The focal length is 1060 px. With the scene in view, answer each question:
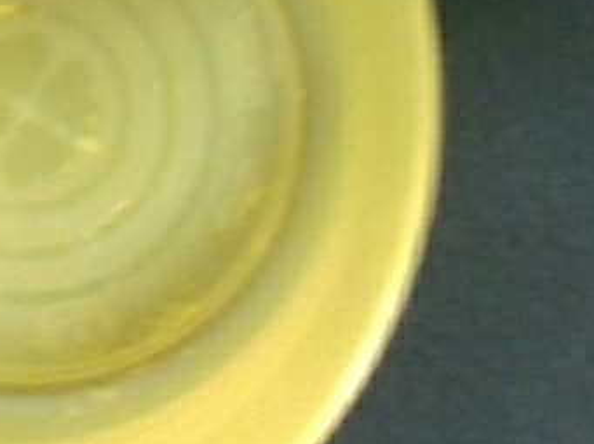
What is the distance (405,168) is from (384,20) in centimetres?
1.9

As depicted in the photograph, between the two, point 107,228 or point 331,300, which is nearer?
point 331,300

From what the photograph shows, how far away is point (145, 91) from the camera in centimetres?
16.0

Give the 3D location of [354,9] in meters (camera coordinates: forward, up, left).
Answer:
(0.135, 0.027, -0.007)

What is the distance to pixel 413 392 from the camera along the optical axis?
0.160m

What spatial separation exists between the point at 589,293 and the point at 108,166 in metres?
0.074

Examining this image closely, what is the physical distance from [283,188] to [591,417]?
0.057m

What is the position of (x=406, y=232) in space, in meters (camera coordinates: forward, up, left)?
(0.113, -0.001, -0.012)

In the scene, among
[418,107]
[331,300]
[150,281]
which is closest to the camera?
[418,107]

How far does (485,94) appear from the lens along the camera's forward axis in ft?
0.512

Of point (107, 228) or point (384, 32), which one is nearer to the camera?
point (384, 32)

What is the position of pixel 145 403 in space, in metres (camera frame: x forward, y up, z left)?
(0.158, -0.026, 0.022)

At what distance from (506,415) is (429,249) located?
27mm

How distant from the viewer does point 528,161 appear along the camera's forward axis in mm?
156

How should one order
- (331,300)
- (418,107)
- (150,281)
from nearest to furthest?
1. (418,107)
2. (331,300)
3. (150,281)

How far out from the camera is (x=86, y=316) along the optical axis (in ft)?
0.533

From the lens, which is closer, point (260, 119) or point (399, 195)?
point (399, 195)

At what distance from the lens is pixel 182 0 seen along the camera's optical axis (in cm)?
15.9

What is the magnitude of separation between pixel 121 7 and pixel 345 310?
6.3 centimetres

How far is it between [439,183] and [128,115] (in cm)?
4.8

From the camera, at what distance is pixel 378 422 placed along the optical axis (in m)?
0.161

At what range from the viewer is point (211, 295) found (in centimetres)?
16.1

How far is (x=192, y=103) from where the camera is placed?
159mm
